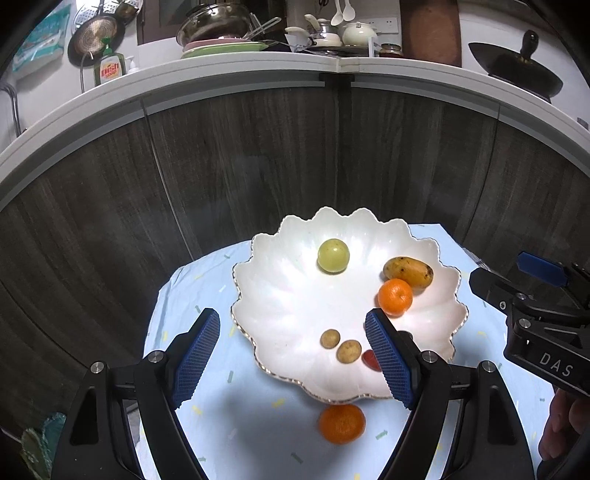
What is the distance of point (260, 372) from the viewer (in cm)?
22.9

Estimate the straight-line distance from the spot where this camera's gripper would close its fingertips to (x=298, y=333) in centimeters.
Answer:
14.5

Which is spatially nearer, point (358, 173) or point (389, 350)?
point (389, 350)

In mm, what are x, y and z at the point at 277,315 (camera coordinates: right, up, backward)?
(-18, -80, -276)

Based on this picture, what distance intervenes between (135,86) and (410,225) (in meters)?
0.534

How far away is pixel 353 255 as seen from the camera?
342mm

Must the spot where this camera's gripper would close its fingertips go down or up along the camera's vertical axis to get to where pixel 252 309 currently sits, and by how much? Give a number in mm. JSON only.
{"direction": "down", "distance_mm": 31}

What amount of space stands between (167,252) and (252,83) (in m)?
0.347

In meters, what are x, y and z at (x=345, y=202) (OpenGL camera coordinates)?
(0.155, 0.140, -0.638)

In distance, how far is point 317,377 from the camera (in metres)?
0.205

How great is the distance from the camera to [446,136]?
0.324 metres

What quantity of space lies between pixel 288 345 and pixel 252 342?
5.7 cm

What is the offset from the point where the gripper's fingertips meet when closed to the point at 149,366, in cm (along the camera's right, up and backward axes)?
(-5.2, -0.7, 6.7)

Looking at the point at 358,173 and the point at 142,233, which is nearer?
the point at 142,233

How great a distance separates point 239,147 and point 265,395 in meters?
0.392

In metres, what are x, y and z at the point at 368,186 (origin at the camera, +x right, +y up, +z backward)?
(0.197, 0.167, -0.547)

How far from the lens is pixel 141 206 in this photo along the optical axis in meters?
0.305

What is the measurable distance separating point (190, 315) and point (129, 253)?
169mm

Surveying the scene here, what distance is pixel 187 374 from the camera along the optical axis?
0.233ft

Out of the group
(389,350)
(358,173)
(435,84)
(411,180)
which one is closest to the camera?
(389,350)

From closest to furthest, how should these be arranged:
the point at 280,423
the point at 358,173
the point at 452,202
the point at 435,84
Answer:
the point at 280,423, the point at 435,84, the point at 452,202, the point at 358,173

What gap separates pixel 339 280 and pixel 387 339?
0.773ft

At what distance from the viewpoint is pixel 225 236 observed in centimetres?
45.7

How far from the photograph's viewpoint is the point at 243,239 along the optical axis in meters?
0.495

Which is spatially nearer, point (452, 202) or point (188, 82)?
point (188, 82)

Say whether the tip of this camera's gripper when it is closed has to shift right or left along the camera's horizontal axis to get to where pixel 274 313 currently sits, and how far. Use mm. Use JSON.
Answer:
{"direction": "left", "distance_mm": 22}

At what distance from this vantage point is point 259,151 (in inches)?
16.24
